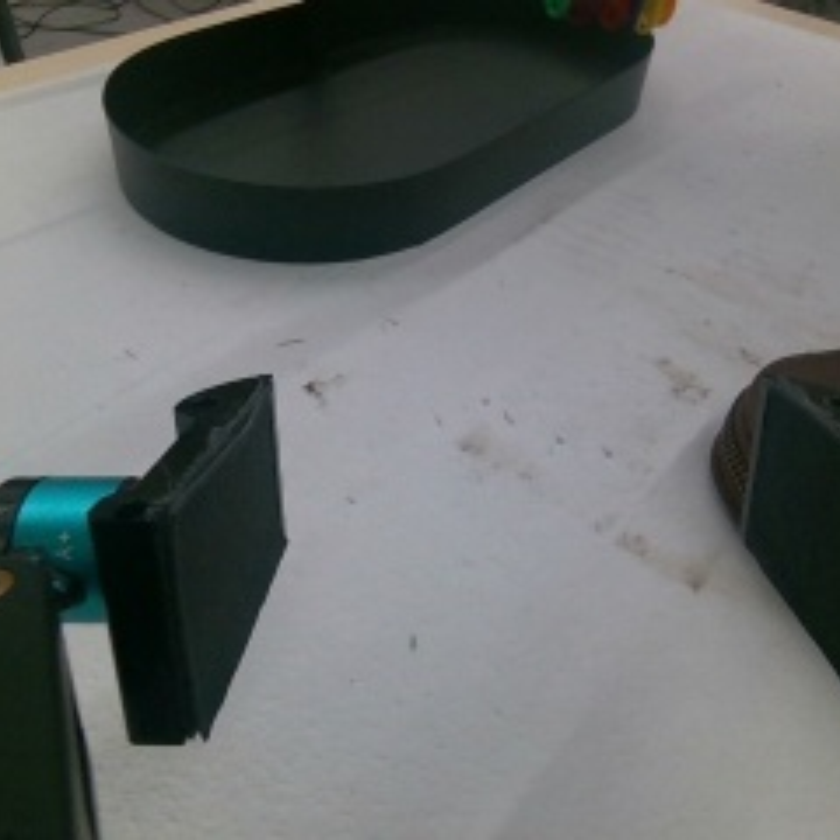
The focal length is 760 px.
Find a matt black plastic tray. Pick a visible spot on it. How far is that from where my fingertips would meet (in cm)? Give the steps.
Where the fingertips would meet: at (513, 470), depth ≈ 11.4 cm
Matt black plastic tray: at (327, 124), depth ≈ 35.2 cm
Ahead = object depth − fingertip depth = 35.2 − 11.4 = 23.8 cm
Right of the fingertips ≈ -6.6 cm
Down from the fingertips ≈ -14.5 cm
Straight-line distance = √(ahead² + right² + down²) = √(23.8² + (-6.6)² + (-14.5)²) = 28.6 cm
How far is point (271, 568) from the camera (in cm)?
10.5
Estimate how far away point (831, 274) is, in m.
0.299
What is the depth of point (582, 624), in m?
0.180
